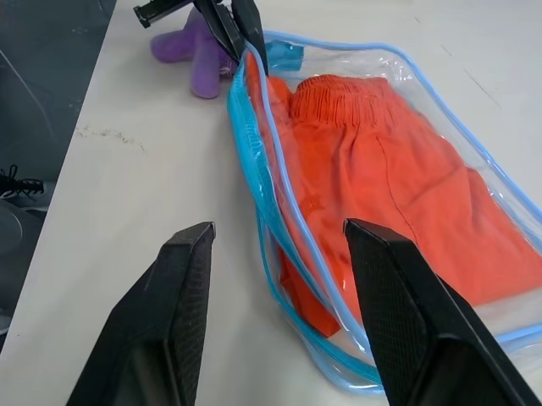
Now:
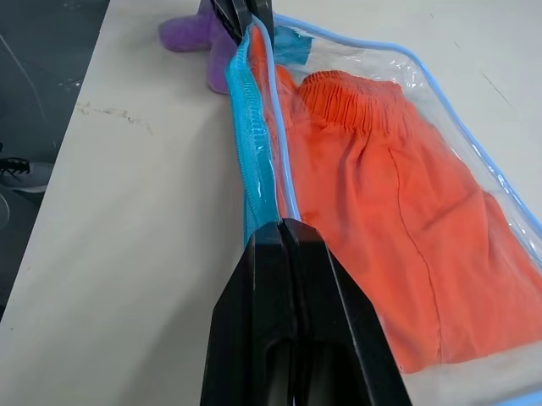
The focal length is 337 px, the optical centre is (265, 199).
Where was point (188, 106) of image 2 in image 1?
[179, 115]
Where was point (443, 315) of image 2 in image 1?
hidden
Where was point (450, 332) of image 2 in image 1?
hidden
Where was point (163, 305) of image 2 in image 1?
hidden
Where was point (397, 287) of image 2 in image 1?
hidden
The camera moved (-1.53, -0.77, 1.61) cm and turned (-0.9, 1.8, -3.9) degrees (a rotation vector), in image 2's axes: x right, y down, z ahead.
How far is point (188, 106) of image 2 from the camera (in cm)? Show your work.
Same point in image 1: (179, 115)
Lens distortion: small
With the camera's turn undone = (179, 115) rotated by (0.9, -1.8, 3.9) degrees = (173, 103)
Disparity in x = 173 - 188 = -15 px
Pixels from centre = 173 - 265 = -92 px
Depth = (focal length * move right - pixels from centre * move ahead) / disparity = (337 * (-1.53) - (-92) * 1.61) / (-15) = (-515.61 - (-148.12)) / (-15) = -367.49 / (-15) = 24.5 cm
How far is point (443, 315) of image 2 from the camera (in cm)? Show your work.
Same point in image 1: hidden, so can't triangulate
Depth by eye ~ 14.2 cm
